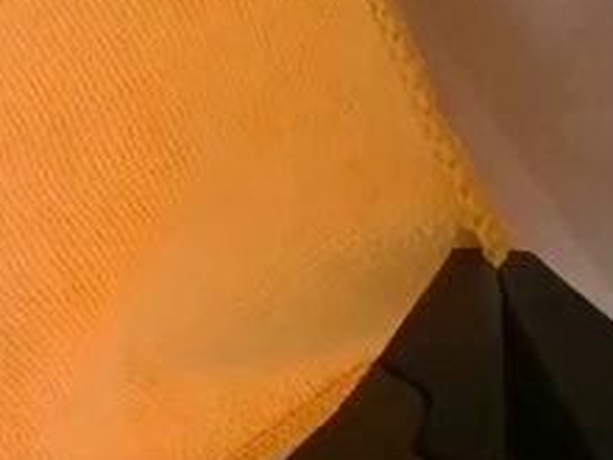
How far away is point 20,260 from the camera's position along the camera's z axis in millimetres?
189

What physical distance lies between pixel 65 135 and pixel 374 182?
62 mm

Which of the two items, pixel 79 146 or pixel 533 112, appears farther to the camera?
pixel 79 146

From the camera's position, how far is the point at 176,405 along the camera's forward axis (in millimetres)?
184

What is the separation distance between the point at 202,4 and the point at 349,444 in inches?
4.50

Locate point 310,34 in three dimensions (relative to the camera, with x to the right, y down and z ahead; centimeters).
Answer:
(0.1, -3.4, 15.7)

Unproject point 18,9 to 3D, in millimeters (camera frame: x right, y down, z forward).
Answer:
(-54, -42, 175)

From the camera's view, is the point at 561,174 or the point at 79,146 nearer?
the point at 561,174

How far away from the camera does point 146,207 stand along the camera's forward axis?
0.578 feet

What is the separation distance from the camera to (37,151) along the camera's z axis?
18.2cm

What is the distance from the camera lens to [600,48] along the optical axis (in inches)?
5.75

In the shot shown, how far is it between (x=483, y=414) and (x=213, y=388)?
0.118 meters

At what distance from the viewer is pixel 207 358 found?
17.9cm

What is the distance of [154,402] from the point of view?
186 mm

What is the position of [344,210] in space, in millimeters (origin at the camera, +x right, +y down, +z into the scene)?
(7, -4, 162)

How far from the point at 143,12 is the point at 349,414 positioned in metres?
0.116

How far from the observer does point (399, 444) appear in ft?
0.210

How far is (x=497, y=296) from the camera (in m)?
0.091

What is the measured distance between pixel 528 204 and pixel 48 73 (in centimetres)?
9.3
